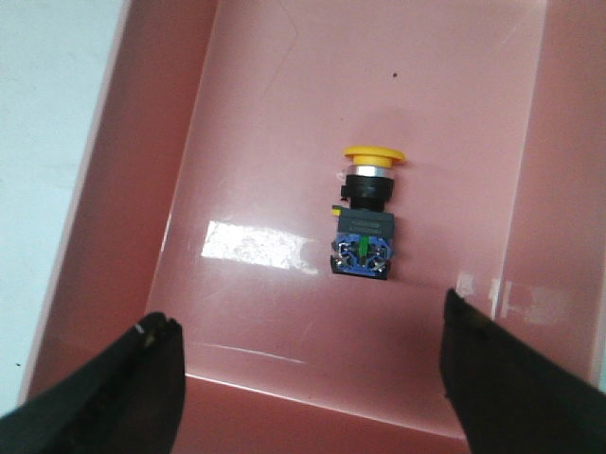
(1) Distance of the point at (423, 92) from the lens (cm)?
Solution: about 30.4 centimetres
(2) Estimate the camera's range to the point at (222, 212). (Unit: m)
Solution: about 0.304 metres
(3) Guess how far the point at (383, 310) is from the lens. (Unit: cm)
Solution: about 29.2 centimetres
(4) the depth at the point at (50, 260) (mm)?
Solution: about 312 millimetres
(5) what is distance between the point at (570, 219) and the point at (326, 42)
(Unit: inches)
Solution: about 7.2 inches
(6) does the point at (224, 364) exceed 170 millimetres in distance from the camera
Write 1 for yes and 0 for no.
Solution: 1
